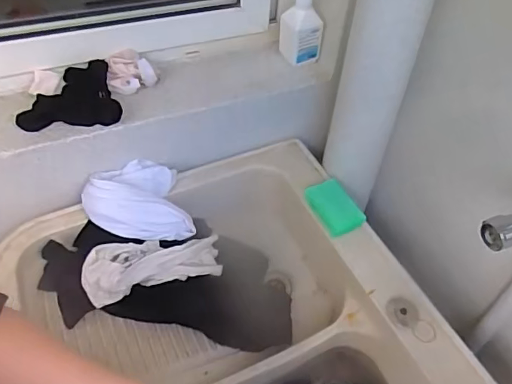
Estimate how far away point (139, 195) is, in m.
0.766
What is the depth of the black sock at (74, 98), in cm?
77.5
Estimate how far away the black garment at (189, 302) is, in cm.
75.7
